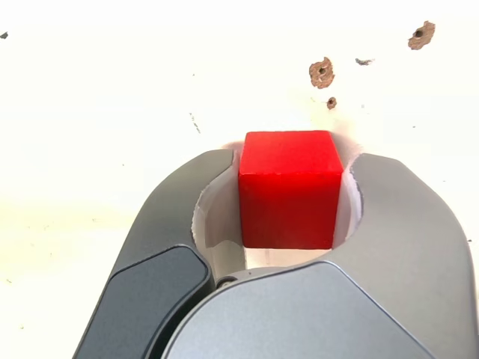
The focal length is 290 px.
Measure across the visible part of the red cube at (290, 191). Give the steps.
Physical span ≈ 4.9 cm
Opposite edges: (290, 132), (290, 248)
Apparent span = 248 - 132 = 116 px
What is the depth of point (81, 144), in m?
0.156
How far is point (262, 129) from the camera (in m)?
0.133
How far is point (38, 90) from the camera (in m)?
0.143
